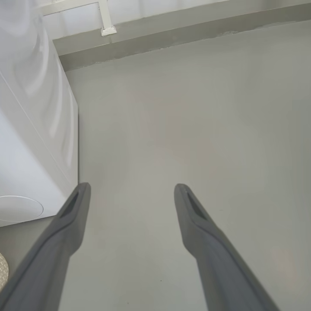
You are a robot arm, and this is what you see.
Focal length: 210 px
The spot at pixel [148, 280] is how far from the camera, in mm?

367

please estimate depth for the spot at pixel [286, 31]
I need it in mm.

1026

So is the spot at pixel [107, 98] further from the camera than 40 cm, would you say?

Yes.

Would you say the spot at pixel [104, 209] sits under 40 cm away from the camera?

No.

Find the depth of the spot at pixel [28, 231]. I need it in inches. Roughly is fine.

17

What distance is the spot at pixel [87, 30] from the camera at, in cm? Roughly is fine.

109

